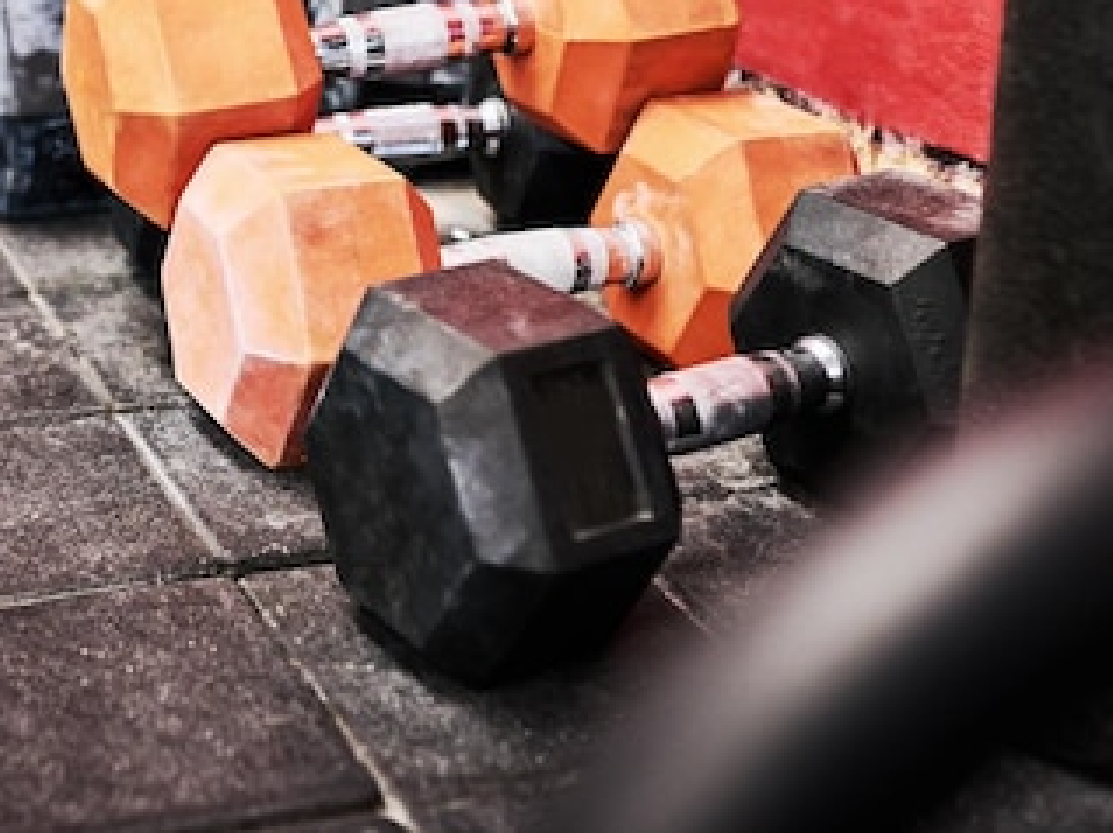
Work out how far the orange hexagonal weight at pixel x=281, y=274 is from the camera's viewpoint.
154.7 cm
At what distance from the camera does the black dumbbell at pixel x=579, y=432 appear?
138.6 cm
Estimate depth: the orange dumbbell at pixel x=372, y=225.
156.2 cm
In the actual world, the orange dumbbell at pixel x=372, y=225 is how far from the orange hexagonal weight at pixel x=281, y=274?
5.4 cm
